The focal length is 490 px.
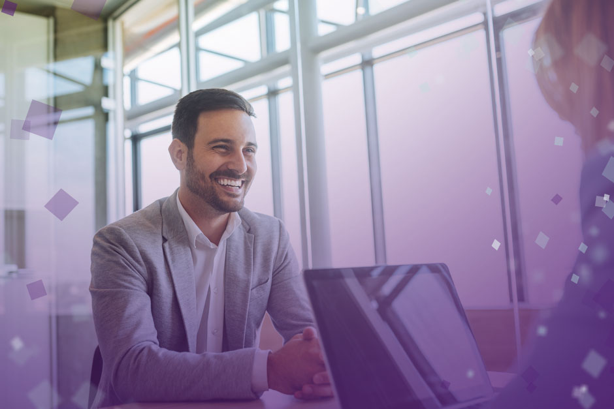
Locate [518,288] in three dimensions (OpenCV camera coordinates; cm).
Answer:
(116, 46, 271)

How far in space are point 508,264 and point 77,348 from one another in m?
3.05

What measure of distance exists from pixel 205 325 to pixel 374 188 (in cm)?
243

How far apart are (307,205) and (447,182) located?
93cm

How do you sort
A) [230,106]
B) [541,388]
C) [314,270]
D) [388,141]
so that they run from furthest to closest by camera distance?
[388,141] > [230,106] > [314,270] > [541,388]

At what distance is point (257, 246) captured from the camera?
163 cm

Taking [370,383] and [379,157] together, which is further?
[379,157]

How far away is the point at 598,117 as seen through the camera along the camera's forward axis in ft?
6.24

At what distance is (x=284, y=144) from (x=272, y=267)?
3217mm

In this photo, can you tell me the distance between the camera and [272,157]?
478 cm

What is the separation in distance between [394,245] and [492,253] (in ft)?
2.60

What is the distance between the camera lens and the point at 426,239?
11.1 ft

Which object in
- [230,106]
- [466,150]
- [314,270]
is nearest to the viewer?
[314,270]

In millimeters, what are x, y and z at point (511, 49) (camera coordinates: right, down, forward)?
(1202, -909, 2902)

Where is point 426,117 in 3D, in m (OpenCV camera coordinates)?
(0.83, -0.61, 3.45)

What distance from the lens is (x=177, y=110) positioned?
1802mm

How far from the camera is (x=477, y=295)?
2908mm

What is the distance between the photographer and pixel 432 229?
335 cm

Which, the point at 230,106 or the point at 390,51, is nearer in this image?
the point at 230,106

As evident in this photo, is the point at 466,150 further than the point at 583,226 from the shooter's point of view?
Yes

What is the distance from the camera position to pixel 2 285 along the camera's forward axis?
325 cm

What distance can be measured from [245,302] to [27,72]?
3048mm

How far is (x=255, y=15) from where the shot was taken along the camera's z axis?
4.08 metres
